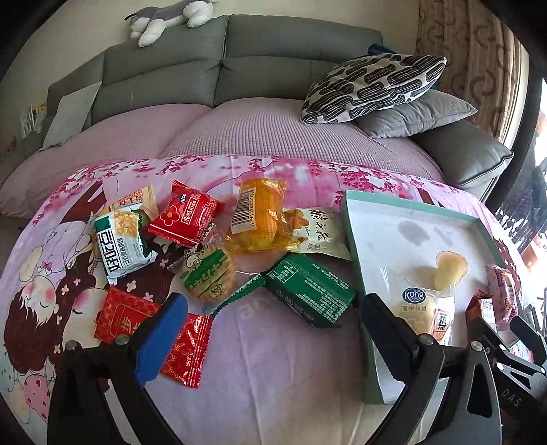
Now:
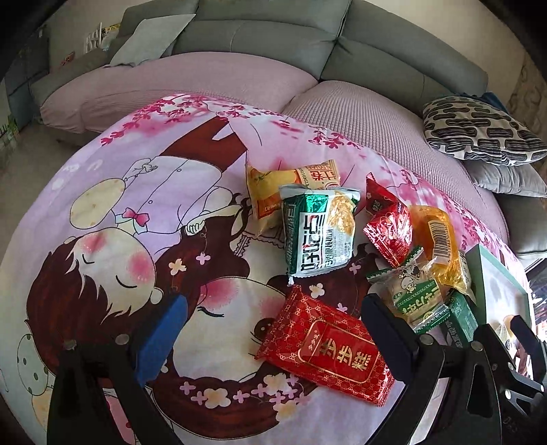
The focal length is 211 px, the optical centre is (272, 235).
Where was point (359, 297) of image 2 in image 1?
[163, 285]
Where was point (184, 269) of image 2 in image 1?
[67, 290]
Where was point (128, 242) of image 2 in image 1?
[44, 282]
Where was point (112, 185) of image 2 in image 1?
[36, 250]
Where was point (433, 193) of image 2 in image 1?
[291, 166]
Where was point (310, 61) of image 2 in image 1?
[200, 92]
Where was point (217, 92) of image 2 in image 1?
[112, 156]
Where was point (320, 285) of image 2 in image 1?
[134, 281]
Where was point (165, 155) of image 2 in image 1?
[61, 223]
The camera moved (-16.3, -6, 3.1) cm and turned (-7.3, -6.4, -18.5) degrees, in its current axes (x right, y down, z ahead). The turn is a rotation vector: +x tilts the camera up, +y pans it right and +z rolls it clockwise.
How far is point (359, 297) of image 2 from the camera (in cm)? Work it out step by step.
Same point in image 1: (163, 285)
Lens distortion: too large to triangulate
Estimated depth: about 16.1 cm
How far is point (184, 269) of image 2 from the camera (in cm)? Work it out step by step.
Same point in image 1: (67, 290)
Lens distortion: too large to triangulate
Estimated depth: about 14.9 cm
